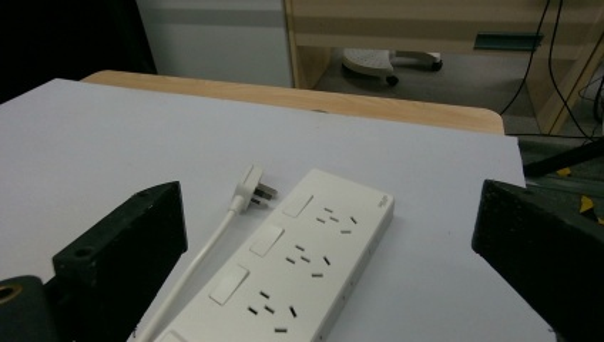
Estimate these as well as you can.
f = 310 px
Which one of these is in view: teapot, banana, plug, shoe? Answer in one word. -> Plug
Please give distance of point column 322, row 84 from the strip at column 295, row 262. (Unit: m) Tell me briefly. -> My estimate is 1.78 m.
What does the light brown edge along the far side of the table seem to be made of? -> It seems to be made of wood or a wood-look board.
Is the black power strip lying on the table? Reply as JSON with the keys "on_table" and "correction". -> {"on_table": true, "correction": "The power strip is white, not black."}
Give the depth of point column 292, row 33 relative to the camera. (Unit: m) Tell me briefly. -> Somewhere near 1.47 m.
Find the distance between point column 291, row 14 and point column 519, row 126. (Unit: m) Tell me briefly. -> roughly 1.18 m
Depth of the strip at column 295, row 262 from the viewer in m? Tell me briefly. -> It's about 0.23 m away.
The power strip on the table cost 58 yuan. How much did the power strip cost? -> 58 yuan
